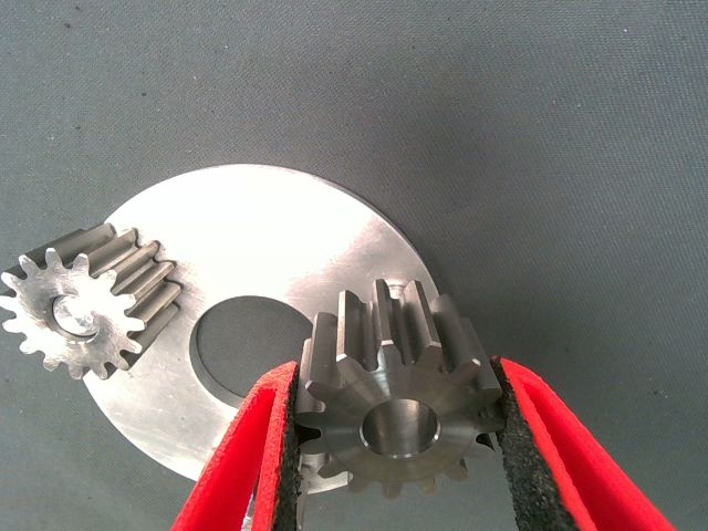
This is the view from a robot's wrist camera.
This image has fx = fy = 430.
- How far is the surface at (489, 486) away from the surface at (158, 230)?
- ~16.5 centimetres
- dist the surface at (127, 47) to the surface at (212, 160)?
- ~3.8 centimetres
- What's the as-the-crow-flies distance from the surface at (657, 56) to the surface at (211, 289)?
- ~15.0 centimetres
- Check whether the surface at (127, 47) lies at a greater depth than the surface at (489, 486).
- no
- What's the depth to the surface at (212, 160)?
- ~13.2 centimetres
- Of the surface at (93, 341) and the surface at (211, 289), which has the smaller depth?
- the surface at (93, 341)
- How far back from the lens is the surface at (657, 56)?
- ~11.9 centimetres
